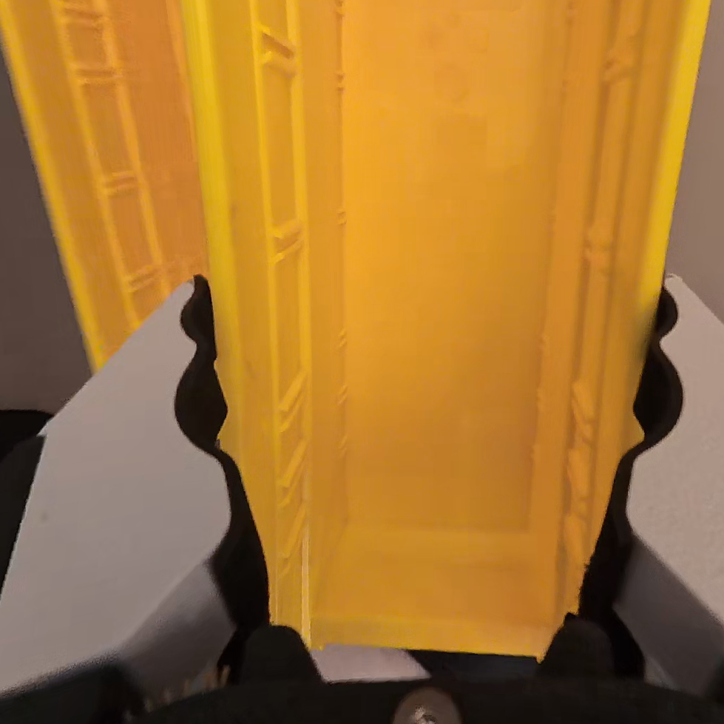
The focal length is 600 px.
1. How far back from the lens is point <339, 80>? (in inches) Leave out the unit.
7.6
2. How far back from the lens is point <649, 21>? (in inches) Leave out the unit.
4.5
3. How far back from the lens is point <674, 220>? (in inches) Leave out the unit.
13.5
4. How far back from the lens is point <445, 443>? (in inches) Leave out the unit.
9.5
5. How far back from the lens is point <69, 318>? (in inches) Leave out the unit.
18.4
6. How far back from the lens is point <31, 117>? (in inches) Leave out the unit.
9.6
